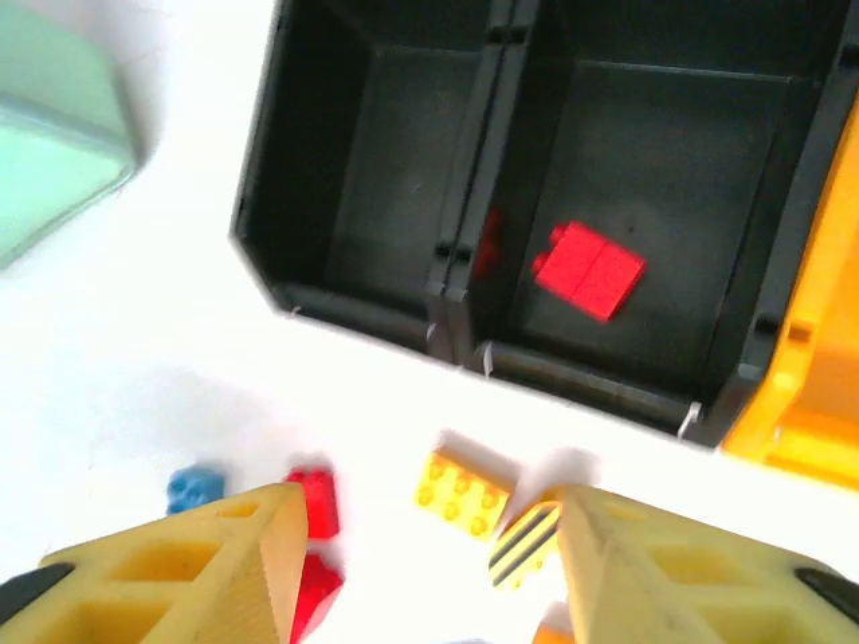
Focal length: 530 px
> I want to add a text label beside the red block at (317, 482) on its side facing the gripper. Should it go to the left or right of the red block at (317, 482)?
right
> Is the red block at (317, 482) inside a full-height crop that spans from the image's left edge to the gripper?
yes
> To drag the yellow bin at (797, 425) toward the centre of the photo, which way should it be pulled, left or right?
left
